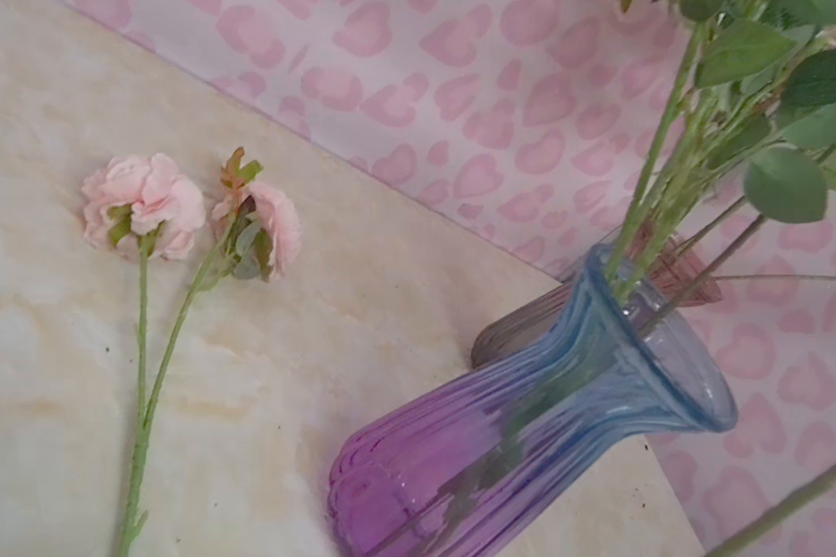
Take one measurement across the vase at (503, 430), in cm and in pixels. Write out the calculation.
Real span ~ 23.2 cm
Edges: (333, 530), (686, 324)
Apparent span = sqrt((686 - 333)**2 + (530 - 324)**2) = 409 px
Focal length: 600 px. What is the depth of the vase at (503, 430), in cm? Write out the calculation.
Depth = focal length * real span / apparent span = 600 * 23.2 / 409 = 34.0 cm
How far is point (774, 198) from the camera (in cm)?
30.4
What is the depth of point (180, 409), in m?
0.356
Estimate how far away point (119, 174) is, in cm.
36.9
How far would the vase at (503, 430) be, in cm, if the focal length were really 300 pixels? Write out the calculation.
Depth = focal length * real span / apparent span = 300 * 23.2 / 409 = 17.0 cm
